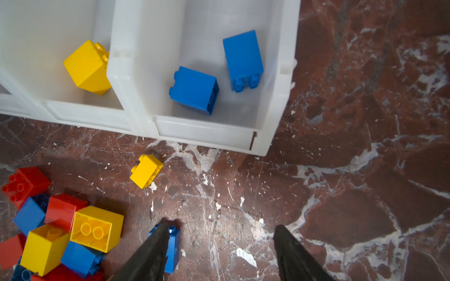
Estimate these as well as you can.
If this photo were cut into a left photo and a right photo, which one, left or right, would the red lego at 63,207 mostly fit into?
=> Left.
Imagine a barrier running down the left edge of the frame. Which would be nearer to it sideways, the blue lego at 246,69 or the yellow brick at 97,223?
=> The yellow brick.
Going to the yellow brick at 97,223 after the blue lego at 246,69, would the gripper head right or left?
=> Left.
In an image editor, if I drag the red lego at 63,207 horizontally until it overlaps the gripper, which direction, left or right, do I drag?
=> Right.
